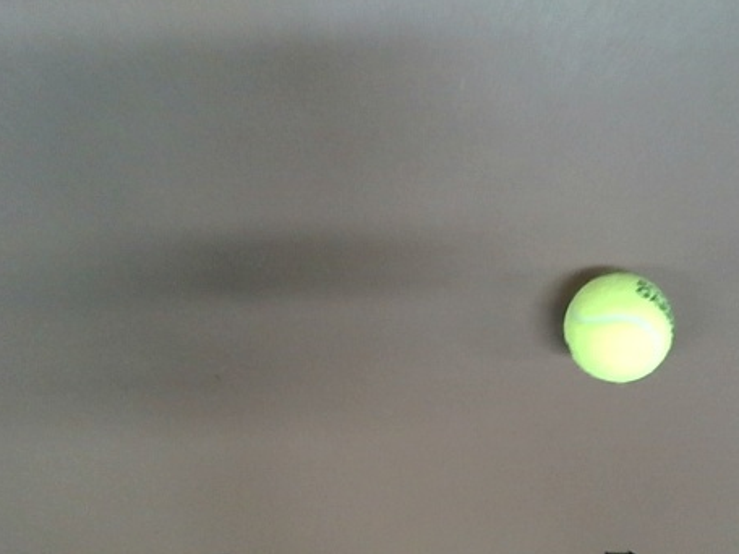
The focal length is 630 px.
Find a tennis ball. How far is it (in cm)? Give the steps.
Pixel: (616, 316)
Endpoints: (564, 327), (673, 327)
Size in the image = 673 − 564 = 109 px
Physical size ≈ 6.4 cm
Distance from the camera = focal length × physical size / size in the image = 630 × 6.4 / 109 = 37.0 cm
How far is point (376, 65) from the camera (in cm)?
35.3
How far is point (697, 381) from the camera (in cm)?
45.4
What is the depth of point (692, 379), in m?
0.453
